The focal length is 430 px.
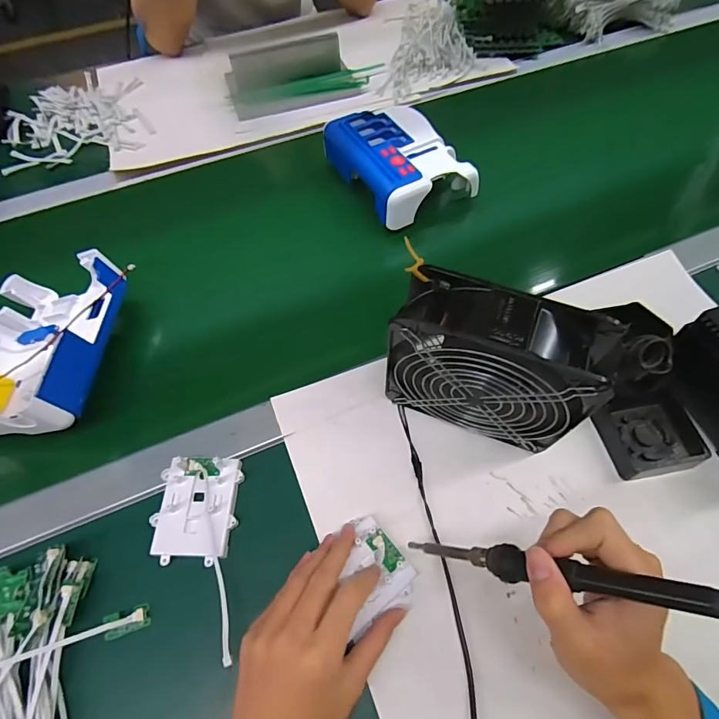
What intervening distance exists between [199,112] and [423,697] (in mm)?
785

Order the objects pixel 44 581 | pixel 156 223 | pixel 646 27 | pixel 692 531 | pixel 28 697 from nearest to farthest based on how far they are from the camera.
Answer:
pixel 28 697
pixel 44 581
pixel 692 531
pixel 156 223
pixel 646 27

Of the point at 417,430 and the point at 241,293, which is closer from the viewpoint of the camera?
the point at 417,430

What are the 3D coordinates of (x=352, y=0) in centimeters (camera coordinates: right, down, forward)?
(-1.2, -67.4, 81.1)

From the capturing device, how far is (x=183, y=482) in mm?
375

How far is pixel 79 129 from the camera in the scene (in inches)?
25.66

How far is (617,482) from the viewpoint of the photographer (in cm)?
38.2

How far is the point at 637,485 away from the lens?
382mm

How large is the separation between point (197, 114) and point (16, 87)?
0.32 meters

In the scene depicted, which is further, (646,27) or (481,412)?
(646,27)

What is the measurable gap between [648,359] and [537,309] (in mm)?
156

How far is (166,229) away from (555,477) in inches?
24.98

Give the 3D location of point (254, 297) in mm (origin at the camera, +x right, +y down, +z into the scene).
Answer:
(-185, -109, 759)

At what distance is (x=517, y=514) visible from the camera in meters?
0.37

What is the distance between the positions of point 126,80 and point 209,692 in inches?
34.55

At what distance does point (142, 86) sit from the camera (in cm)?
72.8

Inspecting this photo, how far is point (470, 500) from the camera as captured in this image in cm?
37.8

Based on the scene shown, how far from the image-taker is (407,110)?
585 mm

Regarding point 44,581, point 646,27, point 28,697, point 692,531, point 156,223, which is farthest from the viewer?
point 646,27

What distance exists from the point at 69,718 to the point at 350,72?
0.84 m

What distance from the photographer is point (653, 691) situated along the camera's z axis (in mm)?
246

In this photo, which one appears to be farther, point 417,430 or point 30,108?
point 30,108

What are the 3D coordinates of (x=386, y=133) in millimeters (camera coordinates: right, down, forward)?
(35, -289, 551)
